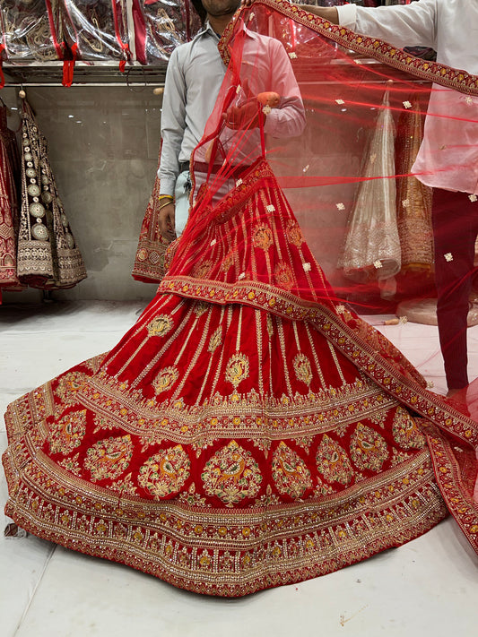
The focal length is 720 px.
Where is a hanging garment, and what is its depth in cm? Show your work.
Location: (374, 209)
Edges: (365, 280), (386, 90)
Size in the image = √((386 - 365)² + (280 - 90)²) = 191 px
Actual size ≈ 100.0 cm
Depth = focal length × actual size / size in the image = 720 × 100.0 / 191 = 377.0 cm
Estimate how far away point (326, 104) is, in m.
3.755
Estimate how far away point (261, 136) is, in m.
3.846
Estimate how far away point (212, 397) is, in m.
3.532
